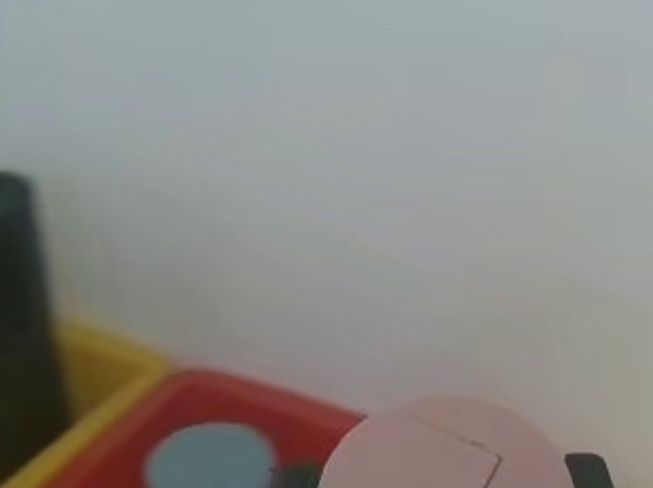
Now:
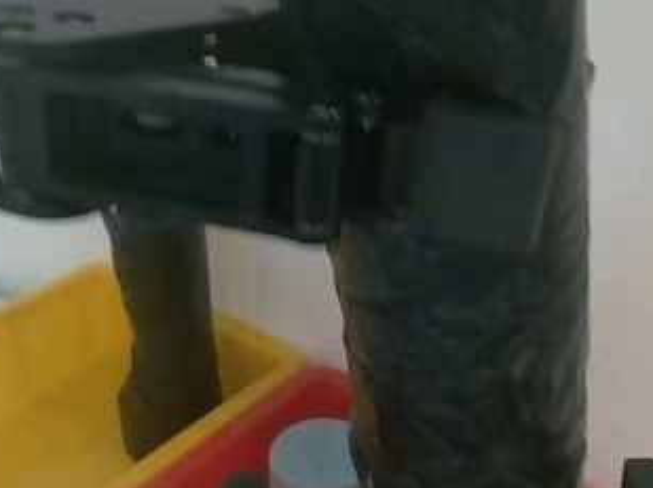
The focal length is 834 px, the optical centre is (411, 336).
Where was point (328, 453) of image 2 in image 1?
[224, 460]
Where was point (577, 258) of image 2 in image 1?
moved
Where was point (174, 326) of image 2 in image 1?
[11, 335]
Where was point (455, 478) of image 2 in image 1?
moved
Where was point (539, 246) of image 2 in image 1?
moved
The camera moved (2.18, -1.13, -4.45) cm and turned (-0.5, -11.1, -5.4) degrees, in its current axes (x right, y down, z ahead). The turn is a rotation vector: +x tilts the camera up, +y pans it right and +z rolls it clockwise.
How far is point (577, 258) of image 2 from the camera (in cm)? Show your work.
Same point in image 1: it moved, so can't triangulate
Depth: about 12.7 cm
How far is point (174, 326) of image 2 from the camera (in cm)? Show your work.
Same point in image 1: (11, 335)
Lens distortion: small
With the camera's turn undone = (11, 335) rotated by (0.5, 11.1, 5.4) degrees = (197, 300)
Disparity in y = 300 - 326 = -26 px
Pixels from centre = 300 - 336 = -36 px
Depth = (focal length * move down - pixels from centre * move ahead) / disparity = (834 * (-1.13) - (-36) * (-4.45)) / (-26) = (-942.42 - 160.2) / (-26) = -1102.62 / (-26) = 42.4 cm
